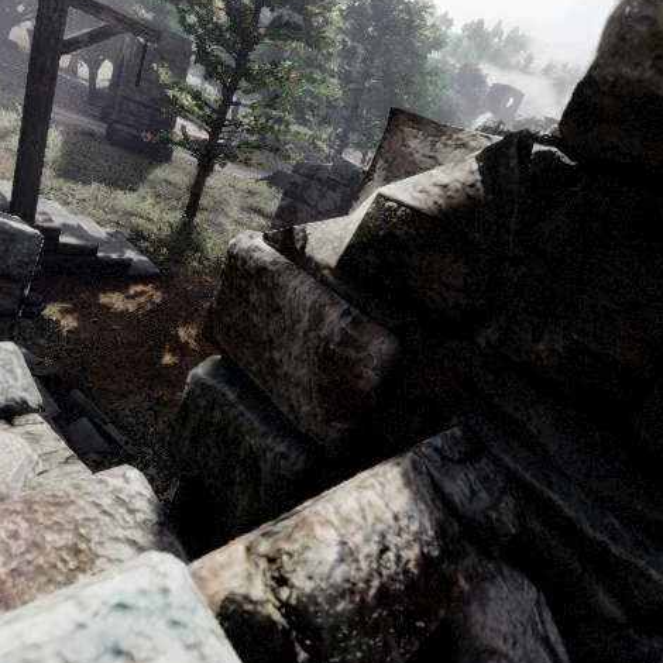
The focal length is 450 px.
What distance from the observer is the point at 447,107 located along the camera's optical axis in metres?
48.2

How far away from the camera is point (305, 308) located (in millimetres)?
1288

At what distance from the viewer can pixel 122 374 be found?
7048mm

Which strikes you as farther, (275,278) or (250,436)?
(250,436)

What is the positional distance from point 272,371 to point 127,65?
71.6 feet

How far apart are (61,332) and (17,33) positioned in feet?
167

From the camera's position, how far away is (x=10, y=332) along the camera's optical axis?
3881 millimetres

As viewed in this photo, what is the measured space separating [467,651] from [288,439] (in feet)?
2.54

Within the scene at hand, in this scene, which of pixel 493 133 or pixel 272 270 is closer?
pixel 272 270

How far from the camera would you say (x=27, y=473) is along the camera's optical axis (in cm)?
186

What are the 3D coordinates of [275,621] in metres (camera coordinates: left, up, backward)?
(0.06, -0.31, -0.52)

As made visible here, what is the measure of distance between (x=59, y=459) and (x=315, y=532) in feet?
6.11

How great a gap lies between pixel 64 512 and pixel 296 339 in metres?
0.90

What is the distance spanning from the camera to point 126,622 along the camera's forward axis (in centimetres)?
42

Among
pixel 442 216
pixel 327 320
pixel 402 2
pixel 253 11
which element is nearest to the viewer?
pixel 442 216

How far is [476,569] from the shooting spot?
2.38 ft

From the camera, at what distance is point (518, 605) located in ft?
2.63

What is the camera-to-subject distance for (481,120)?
1949 mm

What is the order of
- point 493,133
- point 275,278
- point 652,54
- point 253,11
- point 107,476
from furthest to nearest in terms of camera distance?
point 253,11, point 493,133, point 107,476, point 275,278, point 652,54

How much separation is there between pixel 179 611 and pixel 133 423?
21.4 ft

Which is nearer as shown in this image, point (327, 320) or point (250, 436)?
point (327, 320)

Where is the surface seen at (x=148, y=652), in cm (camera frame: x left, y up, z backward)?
(16, -27, -41)

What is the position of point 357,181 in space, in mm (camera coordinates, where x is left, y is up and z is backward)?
(-428, 2521, -7334)
